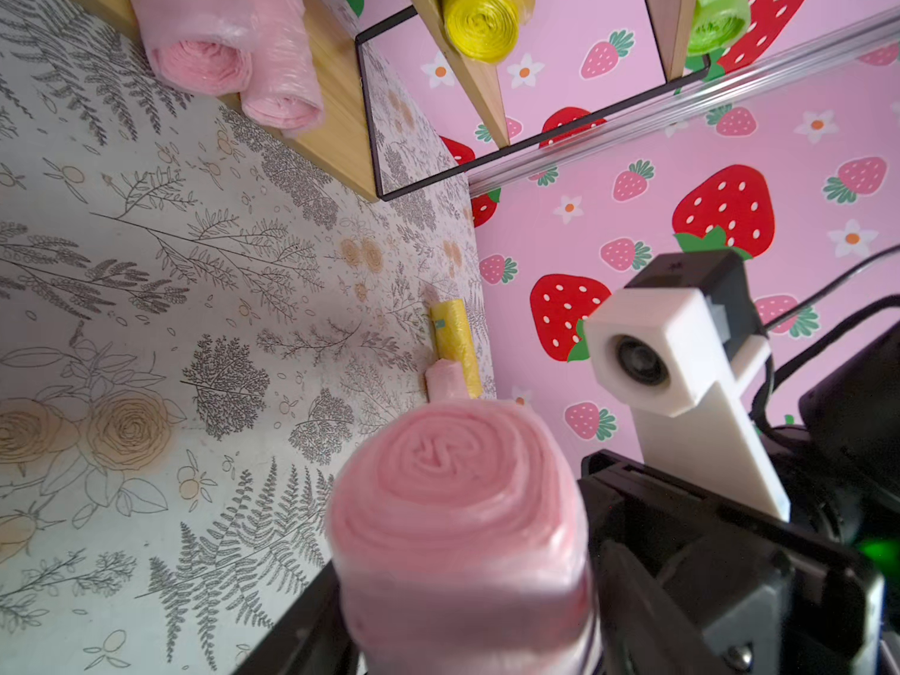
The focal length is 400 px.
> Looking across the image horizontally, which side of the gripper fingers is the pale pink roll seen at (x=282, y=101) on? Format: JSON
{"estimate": "left"}
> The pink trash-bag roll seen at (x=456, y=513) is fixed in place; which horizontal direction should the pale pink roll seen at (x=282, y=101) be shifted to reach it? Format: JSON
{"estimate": "right"}
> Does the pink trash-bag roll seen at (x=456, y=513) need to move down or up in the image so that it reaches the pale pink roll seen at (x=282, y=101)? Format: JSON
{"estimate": "up"}
